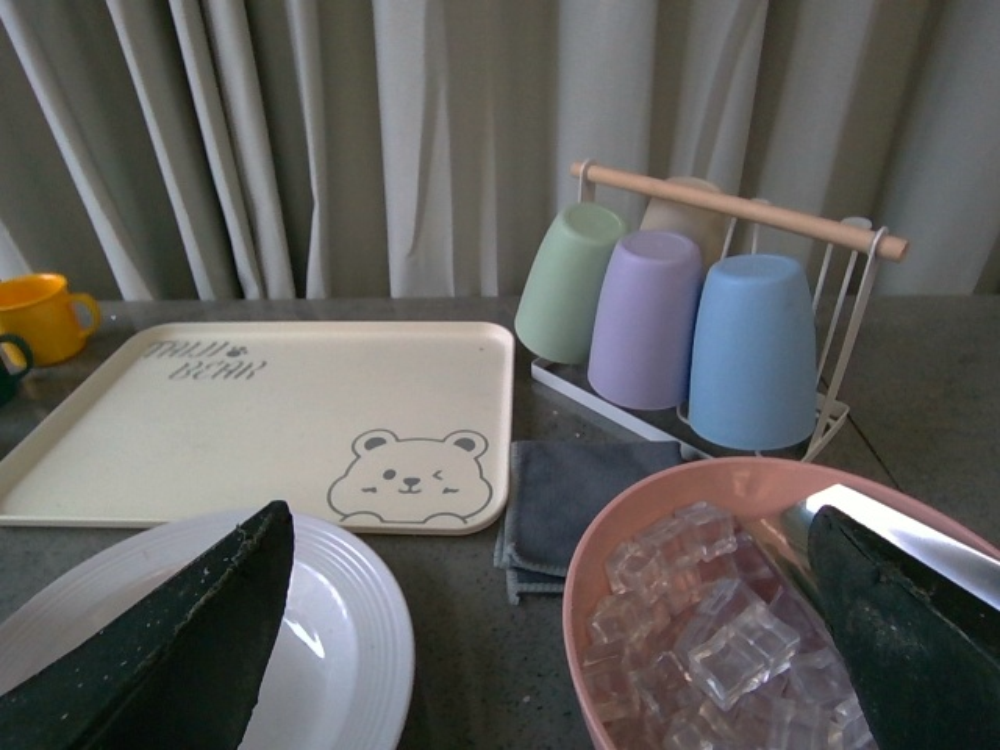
If the plate at x=338, y=678 must leave the photo by the nearest side, which way does it travel, left or right?
left
If I push the plate at x=338, y=678 from its left side, will it move toward the centre or away from the centre of the photo?
toward the centre
